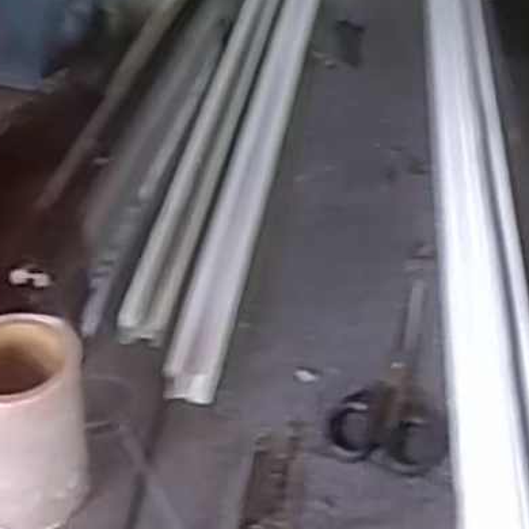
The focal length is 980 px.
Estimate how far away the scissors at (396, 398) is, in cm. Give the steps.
Edge pixels: (412, 283), (432, 469)
Physical size parallel to the image plane: about 12.2 cm
Size in pixels = sqrt((432 - 412)^2 + (469 - 283)^2) = 187 px
Depth = focal length * physical size / size in pixels = 980 * 12.2 / 187 = 63.9 cm
